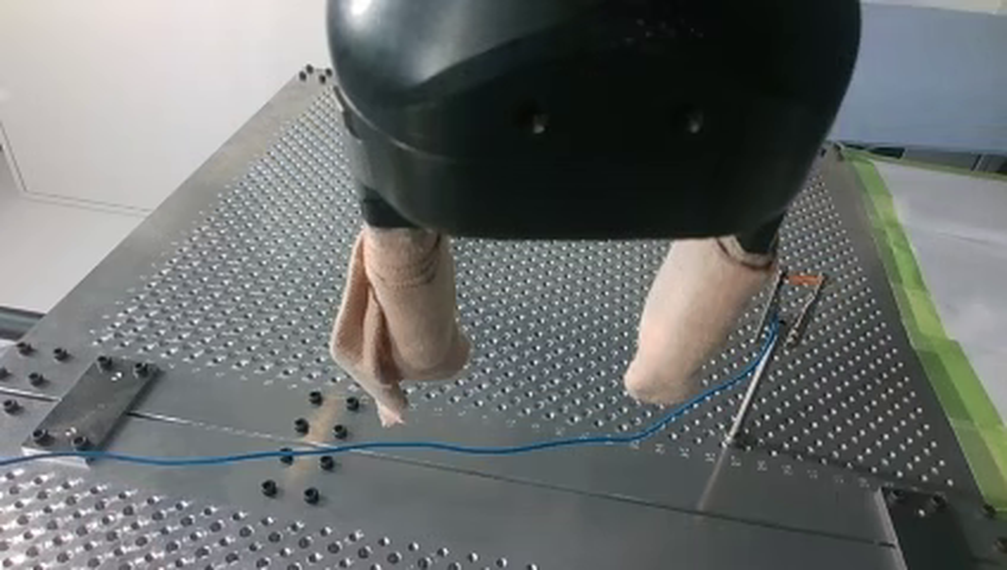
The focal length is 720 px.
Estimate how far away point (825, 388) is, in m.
0.65
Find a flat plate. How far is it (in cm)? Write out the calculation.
Pixel: (89, 402)
Endpoints: (58, 449), (134, 361)
Size in the image = sqrt((134 - 58)^2 + (449 - 361)^2) = 116 px
True size: about 9.1 cm
Distance from the camera = focal length * true size / size in the image = 720 * 9.1 / 116 = 56.5 cm
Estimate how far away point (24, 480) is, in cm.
49.3
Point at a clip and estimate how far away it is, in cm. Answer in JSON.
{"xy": [811, 300], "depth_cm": 49.9}
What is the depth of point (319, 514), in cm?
49.5
